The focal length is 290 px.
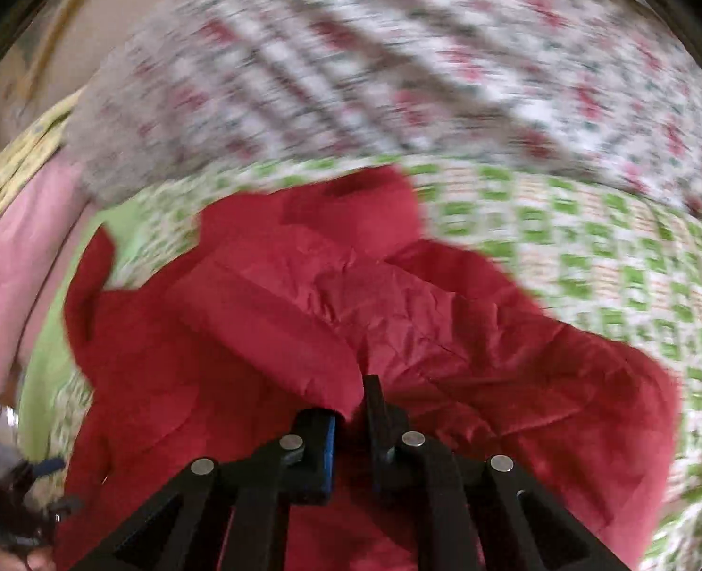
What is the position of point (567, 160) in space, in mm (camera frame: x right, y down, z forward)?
(247, -149, 242)

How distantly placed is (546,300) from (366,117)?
10.67 inches

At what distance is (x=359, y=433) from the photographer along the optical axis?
0.092 meters

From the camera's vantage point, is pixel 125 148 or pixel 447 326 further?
pixel 125 148

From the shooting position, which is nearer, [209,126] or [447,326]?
[447,326]

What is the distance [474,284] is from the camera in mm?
206

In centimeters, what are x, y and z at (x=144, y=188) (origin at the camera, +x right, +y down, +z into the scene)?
(-43.4, -21.7, 47.8)

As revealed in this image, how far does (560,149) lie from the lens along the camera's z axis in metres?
0.236

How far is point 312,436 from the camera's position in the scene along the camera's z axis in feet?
0.261

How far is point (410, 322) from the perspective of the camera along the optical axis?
0.162 m

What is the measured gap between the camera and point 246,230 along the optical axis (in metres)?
0.303

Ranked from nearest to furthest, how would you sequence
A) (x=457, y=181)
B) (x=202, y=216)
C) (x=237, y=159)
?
1. (x=457, y=181)
2. (x=202, y=216)
3. (x=237, y=159)

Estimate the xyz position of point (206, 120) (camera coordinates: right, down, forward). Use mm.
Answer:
(-198, -233, 321)

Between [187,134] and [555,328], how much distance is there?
1.608ft

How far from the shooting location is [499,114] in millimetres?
239

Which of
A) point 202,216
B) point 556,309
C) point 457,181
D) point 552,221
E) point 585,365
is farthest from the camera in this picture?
point 202,216

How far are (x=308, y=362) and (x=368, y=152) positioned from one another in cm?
30.4

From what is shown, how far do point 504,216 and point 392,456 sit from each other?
270mm

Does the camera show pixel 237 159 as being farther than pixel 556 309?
Yes

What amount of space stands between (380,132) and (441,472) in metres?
0.341

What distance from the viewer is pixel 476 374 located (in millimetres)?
138

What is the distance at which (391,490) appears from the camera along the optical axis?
5.8cm

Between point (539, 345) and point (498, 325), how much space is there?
3.0 centimetres
